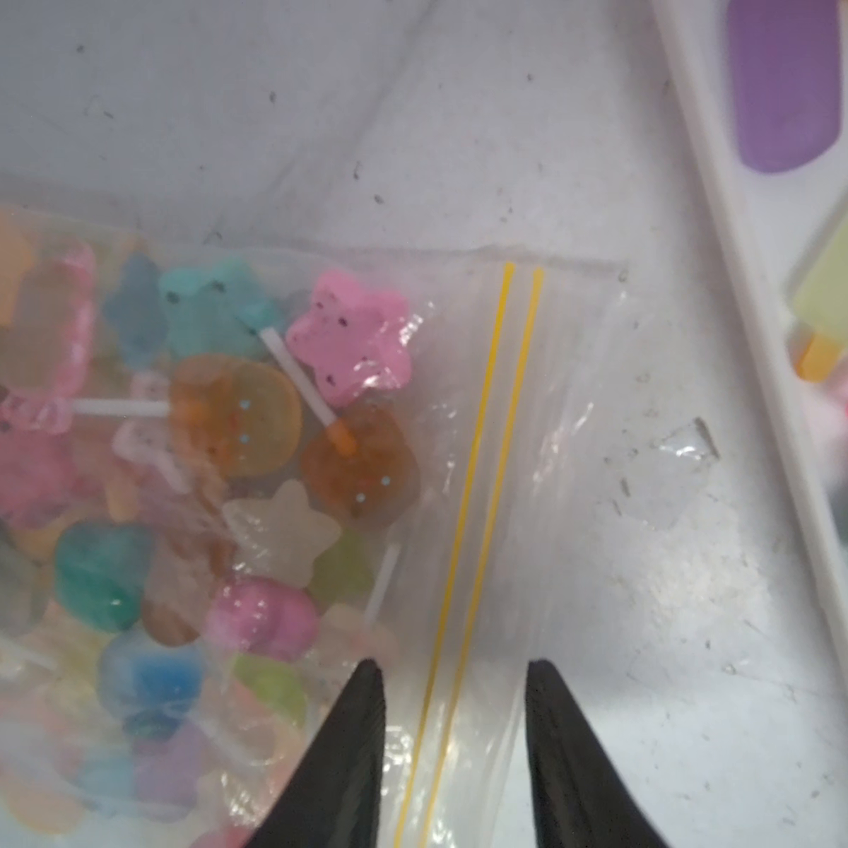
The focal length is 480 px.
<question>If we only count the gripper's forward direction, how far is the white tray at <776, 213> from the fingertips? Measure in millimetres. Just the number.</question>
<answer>25</answer>
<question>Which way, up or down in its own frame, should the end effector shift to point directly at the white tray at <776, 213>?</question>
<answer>up</answer>
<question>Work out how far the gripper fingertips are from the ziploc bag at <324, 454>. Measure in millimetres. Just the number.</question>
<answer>51</answer>
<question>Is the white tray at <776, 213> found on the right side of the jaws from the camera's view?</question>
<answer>Yes.</answer>
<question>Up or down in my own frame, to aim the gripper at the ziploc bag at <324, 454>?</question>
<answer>up</answer>
